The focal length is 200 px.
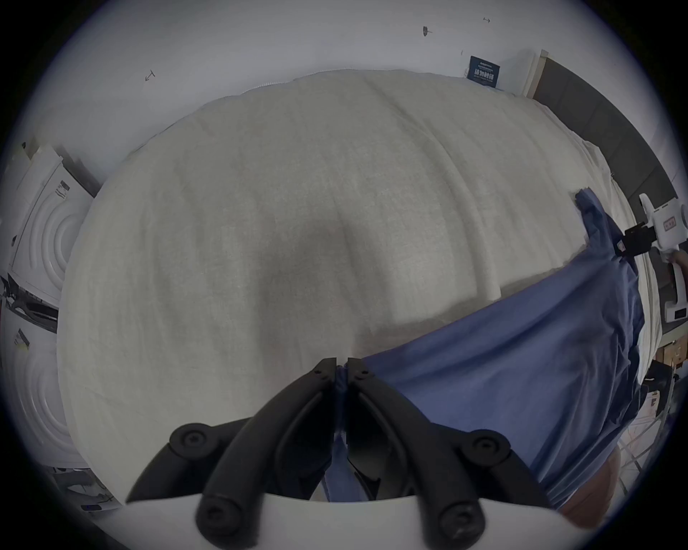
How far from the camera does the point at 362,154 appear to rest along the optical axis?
209mm

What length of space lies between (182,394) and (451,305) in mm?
245

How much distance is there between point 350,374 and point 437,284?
0.099 meters

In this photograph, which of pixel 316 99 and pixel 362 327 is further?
pixel 316 99

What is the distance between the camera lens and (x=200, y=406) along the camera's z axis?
0.121 m

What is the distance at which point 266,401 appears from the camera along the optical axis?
0.408 feet

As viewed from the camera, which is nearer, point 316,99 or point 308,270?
point 308,270

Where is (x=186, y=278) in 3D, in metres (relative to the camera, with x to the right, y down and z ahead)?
(-0.159, 0.003, 0.165)

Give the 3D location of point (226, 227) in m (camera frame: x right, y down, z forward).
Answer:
(-0.121, -0.050, 0.183)

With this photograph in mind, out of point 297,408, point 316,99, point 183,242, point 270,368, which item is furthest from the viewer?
point 316,99

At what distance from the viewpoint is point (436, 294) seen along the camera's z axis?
14.6 centimetres

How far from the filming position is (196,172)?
9.17 inches

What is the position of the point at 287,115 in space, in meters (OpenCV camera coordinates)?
(-0.098, -0.277, 0.272)

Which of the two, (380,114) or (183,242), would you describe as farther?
(380,114)

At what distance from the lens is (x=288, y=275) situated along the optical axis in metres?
0.159

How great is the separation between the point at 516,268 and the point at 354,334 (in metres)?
0.165

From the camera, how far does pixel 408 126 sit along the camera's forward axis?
234mm

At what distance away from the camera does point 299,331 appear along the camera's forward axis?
142 millimetres

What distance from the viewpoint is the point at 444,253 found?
158 millimetres

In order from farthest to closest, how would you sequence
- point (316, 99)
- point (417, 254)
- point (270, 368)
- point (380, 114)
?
1. point (316, 99)
2. point (380, 114)
3. point (417, 254)
4. point (270, 368)

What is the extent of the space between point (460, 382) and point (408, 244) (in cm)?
11.6

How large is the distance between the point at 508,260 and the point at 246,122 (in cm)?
45.6

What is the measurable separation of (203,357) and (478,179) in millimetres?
337
